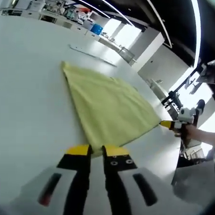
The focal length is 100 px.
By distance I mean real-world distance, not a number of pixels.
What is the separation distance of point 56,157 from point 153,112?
412 mm

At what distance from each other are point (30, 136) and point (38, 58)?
0.632 feet

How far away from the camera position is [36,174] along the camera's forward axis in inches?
2.65

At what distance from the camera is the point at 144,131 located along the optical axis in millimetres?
257

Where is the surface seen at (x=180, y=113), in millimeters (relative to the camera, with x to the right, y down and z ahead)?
(342, 34, 379)

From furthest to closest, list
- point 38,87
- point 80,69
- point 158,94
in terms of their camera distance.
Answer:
point 158,94, point 80,69, point 38,87

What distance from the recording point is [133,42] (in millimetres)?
4569

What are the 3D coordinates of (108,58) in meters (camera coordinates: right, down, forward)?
(0.010, -0.296, 0.563)

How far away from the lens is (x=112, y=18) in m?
5.047

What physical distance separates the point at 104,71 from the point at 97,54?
20.1 cm

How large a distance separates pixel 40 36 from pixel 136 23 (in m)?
6.440

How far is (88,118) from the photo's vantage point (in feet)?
0.524

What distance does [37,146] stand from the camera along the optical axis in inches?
3.47

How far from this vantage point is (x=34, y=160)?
7.6cm

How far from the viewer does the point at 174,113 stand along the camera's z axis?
1774mm

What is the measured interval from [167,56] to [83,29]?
14.709ft

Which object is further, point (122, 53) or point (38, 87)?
point (122, 53)

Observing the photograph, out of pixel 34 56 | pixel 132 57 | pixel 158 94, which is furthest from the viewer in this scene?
pixel 132 57

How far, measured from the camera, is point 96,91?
227mm

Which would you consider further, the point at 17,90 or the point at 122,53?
the point at 122,53

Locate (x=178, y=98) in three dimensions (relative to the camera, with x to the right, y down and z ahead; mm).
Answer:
(672, -72, 765)

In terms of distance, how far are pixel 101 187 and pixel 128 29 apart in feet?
22.194

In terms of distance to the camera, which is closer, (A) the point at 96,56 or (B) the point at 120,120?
(B) the point at 120,120
